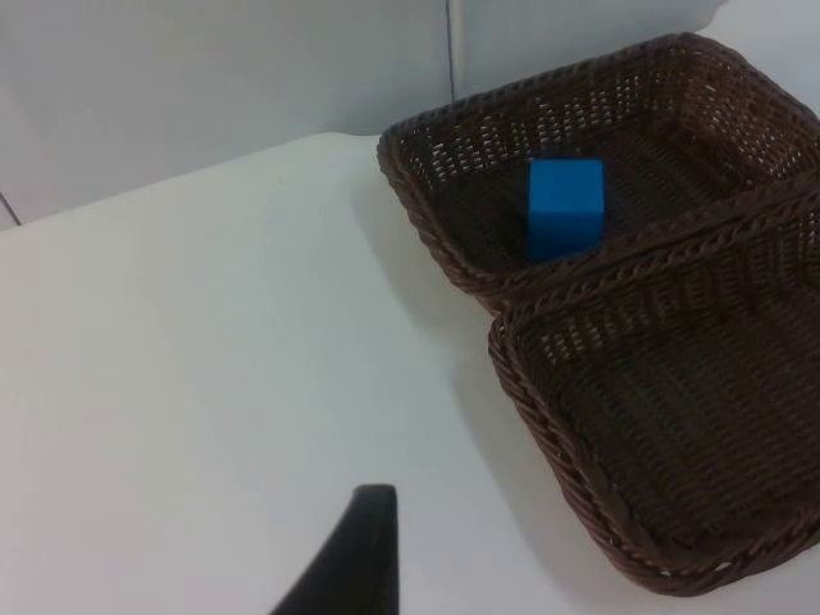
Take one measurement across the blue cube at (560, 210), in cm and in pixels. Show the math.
True size ≈ 4.8 cm
Opposite edges: (529, 210), (604, 210)
Apparent size = 604 − 529 = 75 px
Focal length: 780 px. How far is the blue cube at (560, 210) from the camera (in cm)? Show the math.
Distance = focal length × true size ÷ apparent size = 780 × 4.8 ÷ 75 = 49.9 cm
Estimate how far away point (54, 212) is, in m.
0.666
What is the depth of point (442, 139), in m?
0.600
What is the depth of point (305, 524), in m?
0.470
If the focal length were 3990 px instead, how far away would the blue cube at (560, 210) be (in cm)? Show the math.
Distance = focal length × true size ÷ apparent size = 3990 × 4.8 ÷ 75 = 255.4 cm
